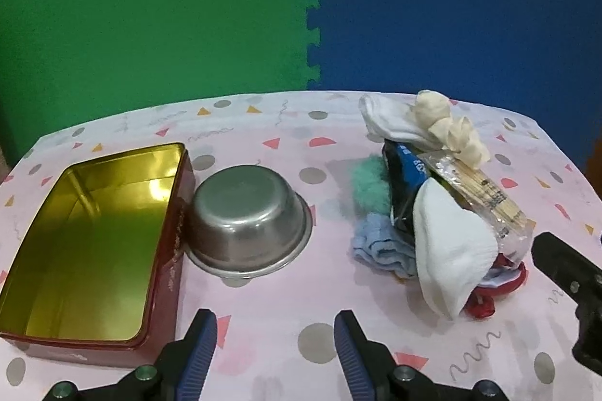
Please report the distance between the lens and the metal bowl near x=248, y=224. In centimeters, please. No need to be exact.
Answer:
24 centimeters.
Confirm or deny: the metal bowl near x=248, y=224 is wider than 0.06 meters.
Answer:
Yes.
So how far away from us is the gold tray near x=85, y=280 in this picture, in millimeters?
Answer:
254 millimeters.
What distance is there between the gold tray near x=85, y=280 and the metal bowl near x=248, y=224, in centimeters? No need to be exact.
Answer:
18 centimeters.
